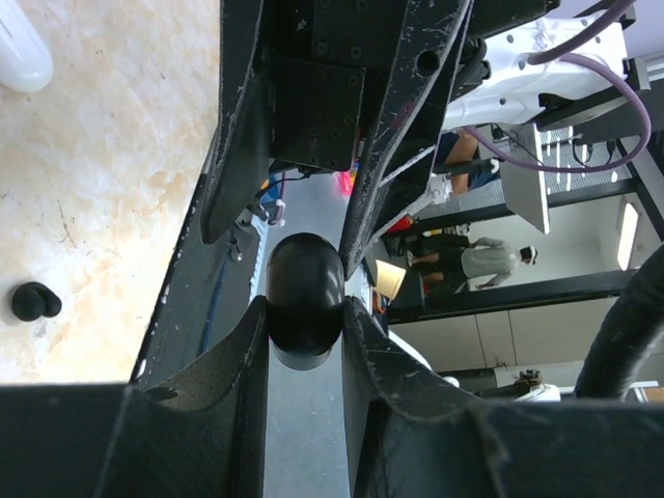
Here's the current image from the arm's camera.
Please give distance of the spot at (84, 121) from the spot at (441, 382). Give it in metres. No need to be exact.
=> 0.32 metres
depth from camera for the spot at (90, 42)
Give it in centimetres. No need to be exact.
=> 33 centimetres
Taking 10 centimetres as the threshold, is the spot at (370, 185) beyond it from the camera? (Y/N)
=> Y
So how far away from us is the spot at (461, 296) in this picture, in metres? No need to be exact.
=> 4.36 metres
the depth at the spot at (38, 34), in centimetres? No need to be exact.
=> 28 centimetres
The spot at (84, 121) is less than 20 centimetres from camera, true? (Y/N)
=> N
